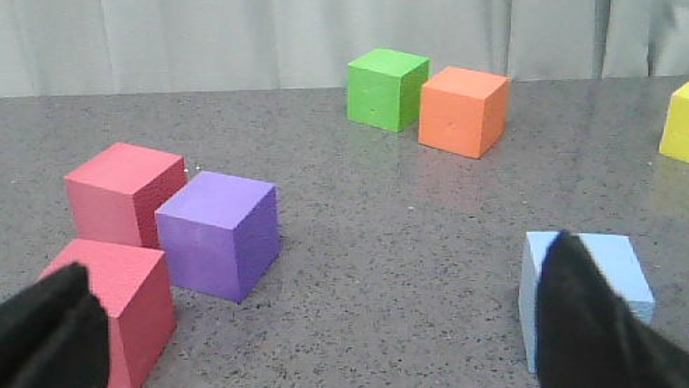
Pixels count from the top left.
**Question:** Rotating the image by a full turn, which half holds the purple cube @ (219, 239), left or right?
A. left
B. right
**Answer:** A

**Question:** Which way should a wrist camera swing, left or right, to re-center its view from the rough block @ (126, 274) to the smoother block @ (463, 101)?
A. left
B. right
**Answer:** B

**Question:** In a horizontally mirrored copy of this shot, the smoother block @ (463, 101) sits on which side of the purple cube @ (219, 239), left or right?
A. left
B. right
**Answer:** A

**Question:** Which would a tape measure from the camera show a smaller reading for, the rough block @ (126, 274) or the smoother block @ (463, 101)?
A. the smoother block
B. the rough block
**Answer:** B

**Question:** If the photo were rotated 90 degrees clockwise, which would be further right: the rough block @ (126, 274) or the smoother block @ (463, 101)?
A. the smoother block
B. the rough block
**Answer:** A

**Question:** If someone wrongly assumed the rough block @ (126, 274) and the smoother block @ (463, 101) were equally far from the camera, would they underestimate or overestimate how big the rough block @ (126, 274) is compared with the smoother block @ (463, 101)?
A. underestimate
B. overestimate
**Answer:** B

